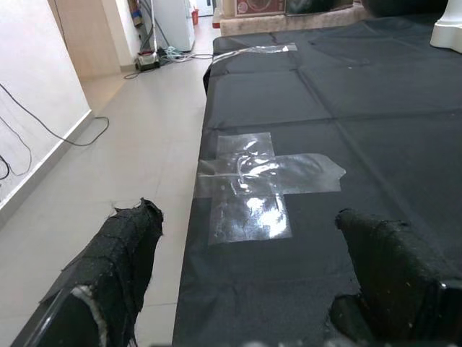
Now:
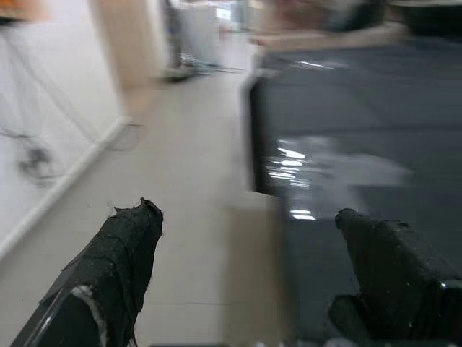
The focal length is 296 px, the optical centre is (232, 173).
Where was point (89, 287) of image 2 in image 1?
on the gripper
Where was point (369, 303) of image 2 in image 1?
on the gripper
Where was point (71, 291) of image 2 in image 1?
on the gripper
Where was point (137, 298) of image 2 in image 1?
on the gripper
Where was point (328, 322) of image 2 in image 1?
on the gripper
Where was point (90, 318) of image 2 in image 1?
on the gripper
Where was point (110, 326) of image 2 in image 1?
on the gripper
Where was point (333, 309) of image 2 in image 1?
on the gripper
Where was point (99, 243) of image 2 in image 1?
on the gripper
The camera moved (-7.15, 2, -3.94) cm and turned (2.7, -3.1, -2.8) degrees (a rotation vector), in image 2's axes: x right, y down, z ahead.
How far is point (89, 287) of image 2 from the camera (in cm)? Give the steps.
Same point in image 1: it moves with the camera, so can't triangulate
Depth by eye ≈ 6.0 cm
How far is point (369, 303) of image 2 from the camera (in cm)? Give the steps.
Same point in image 1: it moves with the camera, so can't triangulate
Depth by eye ≈ 8.2 cm
